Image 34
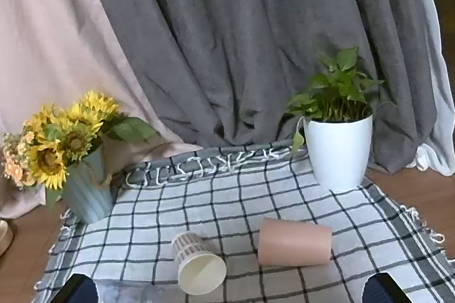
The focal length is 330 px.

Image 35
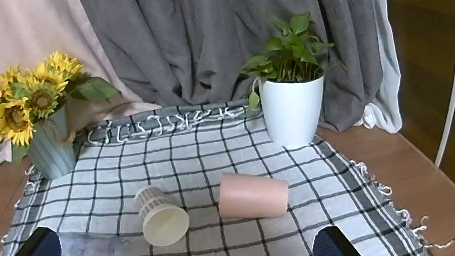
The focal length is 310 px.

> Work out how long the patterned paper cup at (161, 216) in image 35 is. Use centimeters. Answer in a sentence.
I'd guess 9.6 cm.
